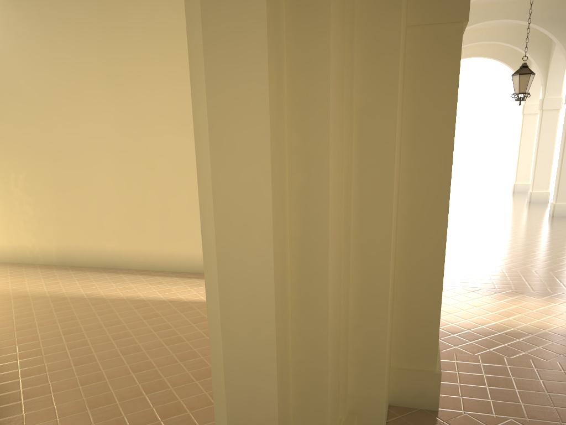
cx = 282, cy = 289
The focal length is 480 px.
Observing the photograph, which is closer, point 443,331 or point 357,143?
point 357,143

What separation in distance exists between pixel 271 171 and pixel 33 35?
32.3ft

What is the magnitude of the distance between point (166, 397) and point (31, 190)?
309 inches

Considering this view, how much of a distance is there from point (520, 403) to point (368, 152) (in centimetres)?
326

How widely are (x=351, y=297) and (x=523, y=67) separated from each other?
9.63m

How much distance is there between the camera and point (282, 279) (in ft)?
9.68

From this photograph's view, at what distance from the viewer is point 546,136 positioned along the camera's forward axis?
19.1 metres

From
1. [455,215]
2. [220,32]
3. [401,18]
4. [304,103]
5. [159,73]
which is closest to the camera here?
[220,32]

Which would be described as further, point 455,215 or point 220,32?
point 455,215

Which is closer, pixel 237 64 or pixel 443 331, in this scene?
pixel 237 64

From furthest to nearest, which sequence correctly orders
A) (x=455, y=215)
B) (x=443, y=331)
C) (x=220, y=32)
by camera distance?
(x=455, y=215) > (x=443, y=331) > (x=220, y=32)

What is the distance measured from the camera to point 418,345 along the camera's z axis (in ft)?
16.0

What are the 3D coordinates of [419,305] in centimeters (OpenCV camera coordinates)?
(134, 16, 474)

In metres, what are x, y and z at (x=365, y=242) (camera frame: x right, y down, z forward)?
(0.63, -0.36, 3.70)

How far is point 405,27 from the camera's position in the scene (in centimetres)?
388

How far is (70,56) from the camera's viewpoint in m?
9.73

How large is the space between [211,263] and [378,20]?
1976 mm

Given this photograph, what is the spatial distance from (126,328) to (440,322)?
187 inches

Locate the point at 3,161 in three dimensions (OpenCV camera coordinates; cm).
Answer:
(-629, -288, 1088)

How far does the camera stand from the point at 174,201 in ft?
32.9

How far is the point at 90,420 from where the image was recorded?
4.93 m

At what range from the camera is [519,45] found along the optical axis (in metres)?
18.5

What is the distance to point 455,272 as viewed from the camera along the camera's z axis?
9957mm
